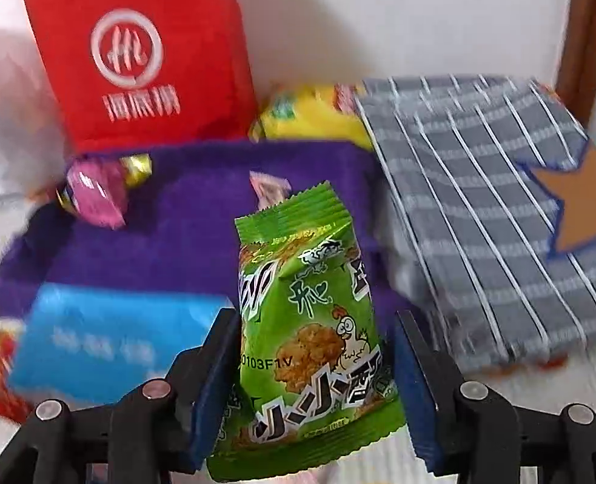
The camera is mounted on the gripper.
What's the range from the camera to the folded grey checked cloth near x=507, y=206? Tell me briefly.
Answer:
303 mm, roughly.
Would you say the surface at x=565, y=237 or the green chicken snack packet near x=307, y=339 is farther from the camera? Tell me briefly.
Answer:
Probably the surface at x=565, y=237.
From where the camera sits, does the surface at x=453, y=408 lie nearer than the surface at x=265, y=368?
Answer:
Yes
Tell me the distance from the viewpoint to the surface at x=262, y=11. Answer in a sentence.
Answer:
The camera is 399 mm from the surface at x=262, y=11.
